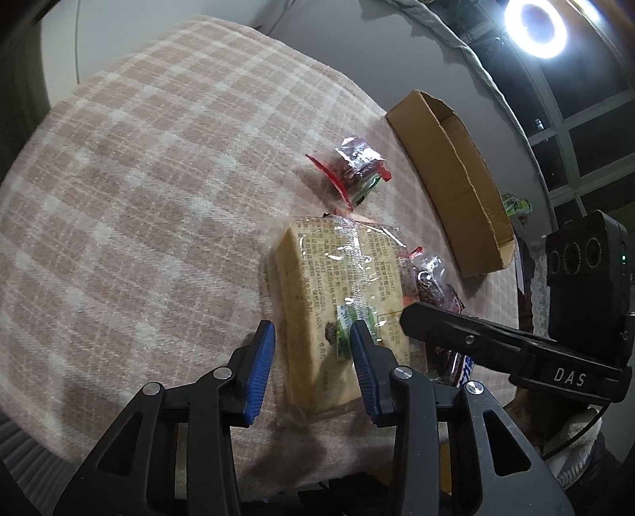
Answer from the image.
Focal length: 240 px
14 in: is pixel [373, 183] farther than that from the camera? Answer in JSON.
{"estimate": false}
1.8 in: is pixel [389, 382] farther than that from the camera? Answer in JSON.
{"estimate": true}
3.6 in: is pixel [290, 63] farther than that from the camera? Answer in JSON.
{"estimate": true}
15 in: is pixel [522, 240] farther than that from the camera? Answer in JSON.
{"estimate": true}
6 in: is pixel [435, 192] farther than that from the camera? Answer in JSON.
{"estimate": true}
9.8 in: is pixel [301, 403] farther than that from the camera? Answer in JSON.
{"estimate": false}
